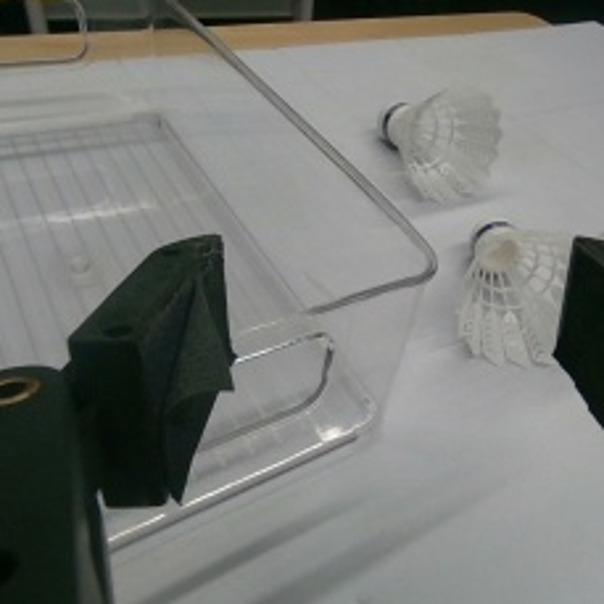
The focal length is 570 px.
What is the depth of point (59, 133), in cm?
31.4
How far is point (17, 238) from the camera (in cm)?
24.9
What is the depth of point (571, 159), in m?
0.40
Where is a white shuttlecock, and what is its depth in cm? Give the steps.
Position in the image: (441, 133)
Edges: (432, 96), (460, 195)
Size in the image = sqrt((460 - 432)^2 + (195 - 96)^2) = 103 px
Actual size: about 6.0 cm
Depth = focal length * actual size / size in the image = 570 * 6.0 / 103 = 33.2 cm
